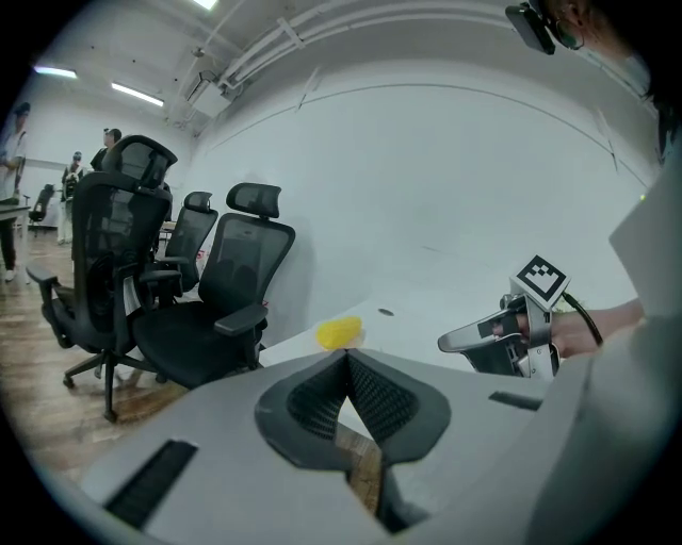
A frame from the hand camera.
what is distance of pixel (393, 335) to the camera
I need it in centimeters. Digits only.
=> 44.2
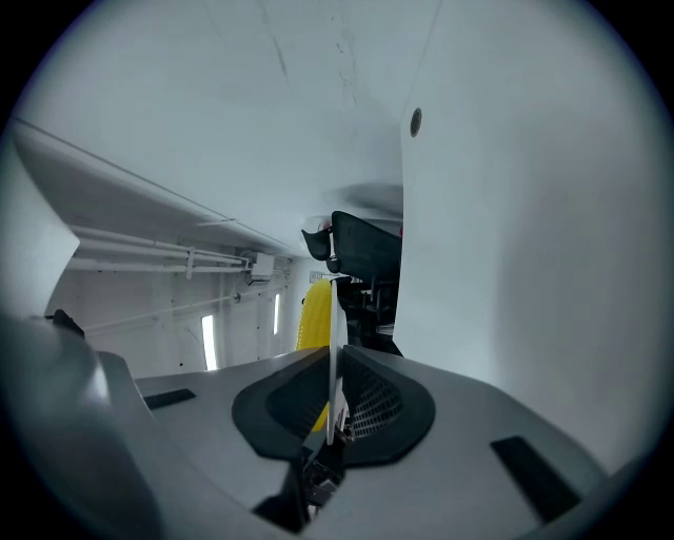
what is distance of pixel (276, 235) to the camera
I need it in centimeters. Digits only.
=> 230.6
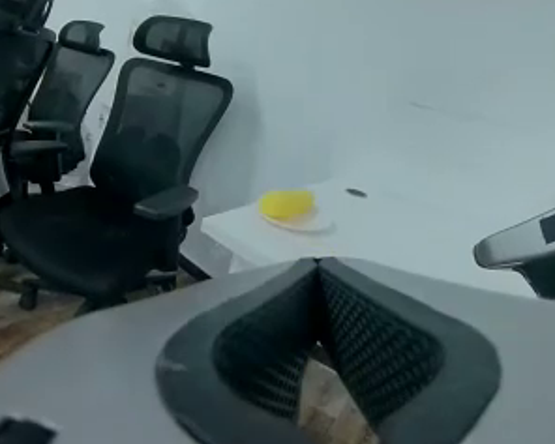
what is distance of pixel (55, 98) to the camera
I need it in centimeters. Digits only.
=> 125.2
